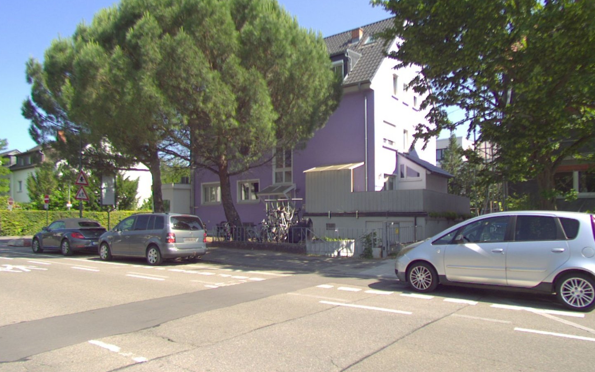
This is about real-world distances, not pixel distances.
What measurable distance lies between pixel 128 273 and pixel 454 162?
36.1 metres

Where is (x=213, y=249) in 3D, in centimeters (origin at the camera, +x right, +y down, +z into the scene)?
(-361, 268, 1764)

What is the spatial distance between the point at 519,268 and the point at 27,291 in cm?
928

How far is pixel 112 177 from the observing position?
2323 cm

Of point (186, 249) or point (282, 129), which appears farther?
point (282, 129)

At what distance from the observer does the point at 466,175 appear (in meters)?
41.6

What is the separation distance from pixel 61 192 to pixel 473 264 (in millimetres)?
38757

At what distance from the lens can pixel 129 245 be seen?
13.4 m

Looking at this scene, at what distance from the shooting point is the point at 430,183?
22091 millimetres

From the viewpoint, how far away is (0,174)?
4371cm

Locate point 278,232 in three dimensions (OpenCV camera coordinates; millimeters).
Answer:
(-862, 2160, 19419)

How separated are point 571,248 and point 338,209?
1360 cm

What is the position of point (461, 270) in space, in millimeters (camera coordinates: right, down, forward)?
(2939, 1462, 7224)

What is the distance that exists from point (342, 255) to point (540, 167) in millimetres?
6650

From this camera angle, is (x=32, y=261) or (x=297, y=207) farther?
(x=297, y=207)

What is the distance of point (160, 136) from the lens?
50.0ft

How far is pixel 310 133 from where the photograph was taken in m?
15.5

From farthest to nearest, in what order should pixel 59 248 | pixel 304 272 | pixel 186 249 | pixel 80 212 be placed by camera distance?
pixel 80 212
pixel 59 248
pixel 186 249
pixel 304 272

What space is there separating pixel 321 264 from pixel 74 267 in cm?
763

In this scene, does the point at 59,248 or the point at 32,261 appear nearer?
the point at 32,261

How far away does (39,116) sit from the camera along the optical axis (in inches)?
893

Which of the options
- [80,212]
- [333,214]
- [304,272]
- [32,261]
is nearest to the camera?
[304,272]

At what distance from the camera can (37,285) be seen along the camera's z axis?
8966 millimetres
